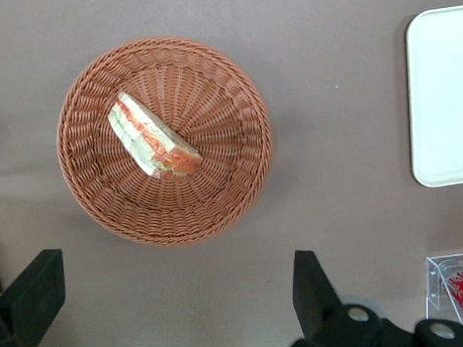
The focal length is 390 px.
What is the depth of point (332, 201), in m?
0.613
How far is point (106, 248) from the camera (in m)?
0.621
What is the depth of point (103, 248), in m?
0.621
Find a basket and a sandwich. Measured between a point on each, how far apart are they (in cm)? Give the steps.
Basket: at (234, 188), depth: about 57.7 cm
Sandwich: at (153, 137), depth: about 47.9 cm
Difference in the image plane: about 12.9 cm
Depth difference = 57.7 - 47.9 = 9.8 cm
Distance = sqrt(difference in the image plane^2 + depth difference^2) = sqrt(12.9^2 + 9.8^2) = 16.2 cm
